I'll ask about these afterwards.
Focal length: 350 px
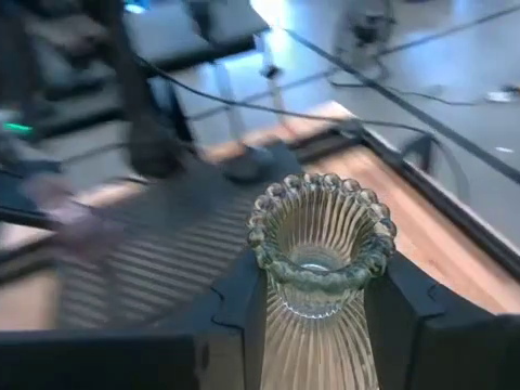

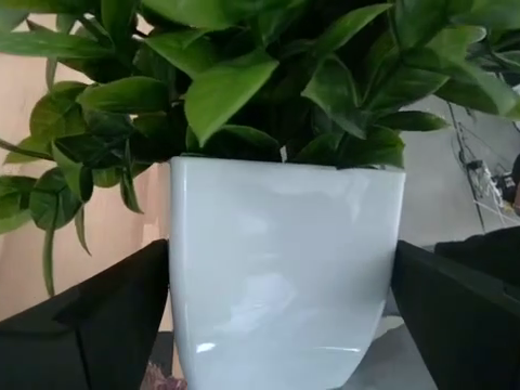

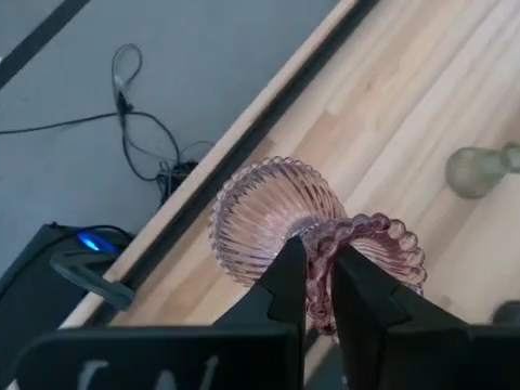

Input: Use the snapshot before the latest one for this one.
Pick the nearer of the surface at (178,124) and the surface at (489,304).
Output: the surface at (489,304)
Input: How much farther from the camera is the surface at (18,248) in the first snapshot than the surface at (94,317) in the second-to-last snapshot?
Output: 0.57 meters
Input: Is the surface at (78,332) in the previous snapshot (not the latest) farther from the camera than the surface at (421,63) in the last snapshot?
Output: no
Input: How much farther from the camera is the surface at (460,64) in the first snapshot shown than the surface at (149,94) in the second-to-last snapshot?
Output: 2.41 meters
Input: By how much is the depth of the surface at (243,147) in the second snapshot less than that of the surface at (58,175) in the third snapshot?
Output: 1.20 meters
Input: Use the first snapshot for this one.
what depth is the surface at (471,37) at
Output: 2.79 meters
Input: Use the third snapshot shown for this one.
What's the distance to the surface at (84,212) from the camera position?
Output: 1.28 meters
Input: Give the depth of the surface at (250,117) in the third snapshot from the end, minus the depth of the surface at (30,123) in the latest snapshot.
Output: 1.23 meters
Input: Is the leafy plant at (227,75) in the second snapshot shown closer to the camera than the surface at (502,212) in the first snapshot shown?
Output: yes
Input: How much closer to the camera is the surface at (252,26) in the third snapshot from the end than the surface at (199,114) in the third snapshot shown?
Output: 0.43 meters
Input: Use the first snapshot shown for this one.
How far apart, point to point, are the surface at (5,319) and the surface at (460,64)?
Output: 2.95 meters
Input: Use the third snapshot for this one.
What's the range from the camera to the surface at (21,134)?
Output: 1.32 meters
